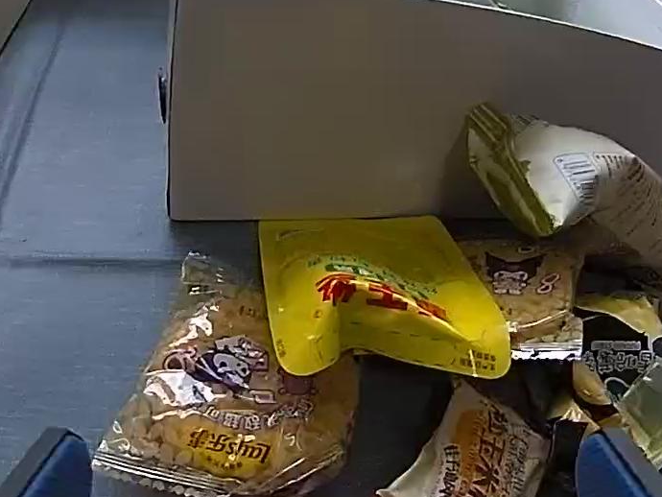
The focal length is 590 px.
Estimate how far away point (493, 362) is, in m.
0.18
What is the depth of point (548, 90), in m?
0.25
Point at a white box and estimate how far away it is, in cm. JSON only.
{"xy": [341, 23], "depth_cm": 20.4}
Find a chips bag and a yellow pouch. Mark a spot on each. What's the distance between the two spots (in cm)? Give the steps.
Chips bag: at (213, 421), depth ≈ 18.5 cm
Yellow pouch: at (394, 287), depth ≈ 19.6 cm
Difference in the image plane ≈ 7.4 cm
Depth difference = 19.6 − 18.5 = 1.1 cm
Distance = √(difference in the image plane² + depth difference²) = √(7.4² + 1.1²) = 7.5 cm
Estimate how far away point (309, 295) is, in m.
0.19
